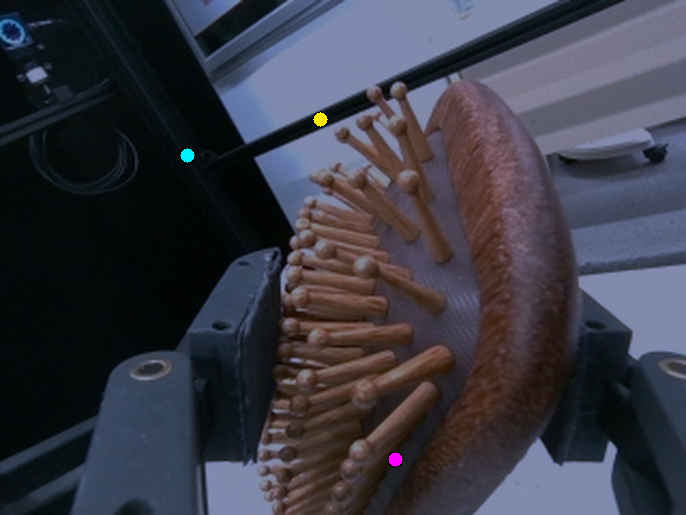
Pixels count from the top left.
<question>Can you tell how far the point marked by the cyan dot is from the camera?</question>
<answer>138 cm</answer>
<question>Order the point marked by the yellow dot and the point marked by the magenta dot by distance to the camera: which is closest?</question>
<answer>the point marked by the magenta dot</answer>
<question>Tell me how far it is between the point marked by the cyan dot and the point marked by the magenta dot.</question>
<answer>142 cm</answer>
